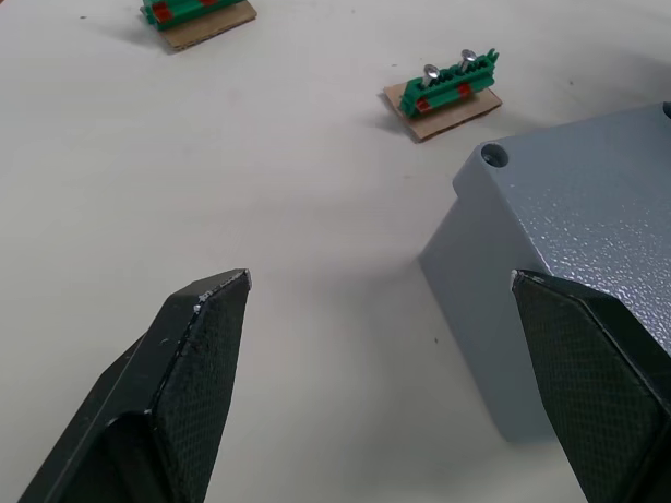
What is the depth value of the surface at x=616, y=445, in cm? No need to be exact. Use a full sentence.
Along the camera's viewing axis, the surface at x=616, y=445 is 6 centimeters out.
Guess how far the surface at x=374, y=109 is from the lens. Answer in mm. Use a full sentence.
The surface at x=374, y=109 lies at roughly 184 millimeters from the camera.
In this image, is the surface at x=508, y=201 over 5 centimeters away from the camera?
yes
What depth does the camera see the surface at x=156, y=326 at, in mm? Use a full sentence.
From where the picture was taken, the surface at x=156, y=326 is about 69 millimeters away.
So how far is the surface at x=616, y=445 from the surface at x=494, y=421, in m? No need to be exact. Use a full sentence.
The direct distance between the surface at x=616, y=445 and the surface at x=494, y=421 works out to 0.07 meters.
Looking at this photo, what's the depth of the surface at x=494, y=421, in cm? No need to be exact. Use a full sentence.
The camera sees the surface at x=494, y=421 at a depth of 13 centimeters.
